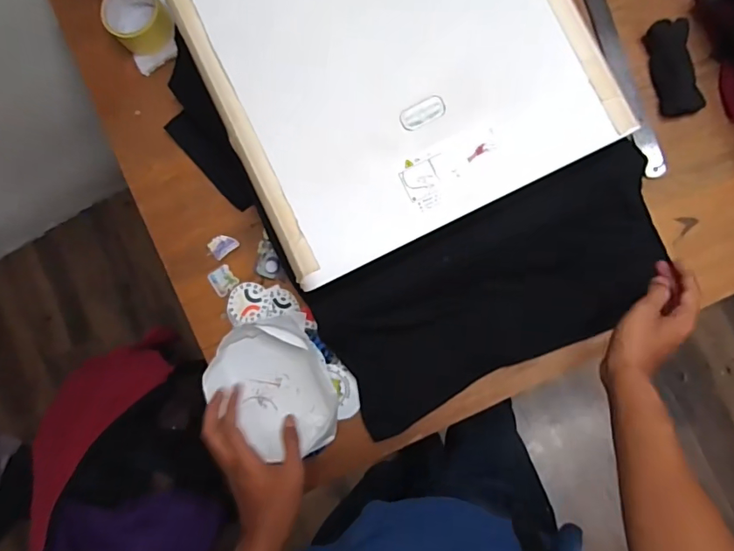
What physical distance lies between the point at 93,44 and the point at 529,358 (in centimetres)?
81.8

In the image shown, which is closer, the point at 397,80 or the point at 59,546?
the point at 397,80

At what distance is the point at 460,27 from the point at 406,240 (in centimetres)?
23.6

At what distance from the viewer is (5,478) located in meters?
1.574

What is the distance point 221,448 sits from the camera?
52.2cm

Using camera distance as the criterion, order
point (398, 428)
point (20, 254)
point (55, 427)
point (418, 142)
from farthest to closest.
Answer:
1. point (20, 254)
2. point (55, 427)
3. point (398, 428)
4. point (418, 142)

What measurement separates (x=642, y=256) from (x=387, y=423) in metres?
0.409

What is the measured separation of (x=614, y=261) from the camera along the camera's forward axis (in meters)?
0.663

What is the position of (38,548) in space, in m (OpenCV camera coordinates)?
(-0.530, 0.440, 0.760)

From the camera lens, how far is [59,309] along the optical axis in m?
1.634

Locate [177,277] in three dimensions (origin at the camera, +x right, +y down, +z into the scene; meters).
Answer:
(-0.285, 0.005, 0.727)

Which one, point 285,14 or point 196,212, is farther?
point 196,212

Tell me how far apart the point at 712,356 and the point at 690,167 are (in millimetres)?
940

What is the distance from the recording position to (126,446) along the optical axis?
0.811m

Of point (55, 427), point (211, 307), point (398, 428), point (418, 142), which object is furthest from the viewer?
point (55, 427)

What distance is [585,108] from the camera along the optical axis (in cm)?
52.5

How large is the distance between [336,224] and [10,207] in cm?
142.7

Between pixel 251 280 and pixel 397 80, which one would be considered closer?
pixel 397 80

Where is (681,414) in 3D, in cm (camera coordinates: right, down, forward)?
(87.8, 39.0, 136.6)

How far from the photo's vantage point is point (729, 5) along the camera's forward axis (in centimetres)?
62.4

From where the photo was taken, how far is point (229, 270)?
71.5 cm

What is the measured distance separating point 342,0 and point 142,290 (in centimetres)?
130.9

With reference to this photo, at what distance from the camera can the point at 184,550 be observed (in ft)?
2.510
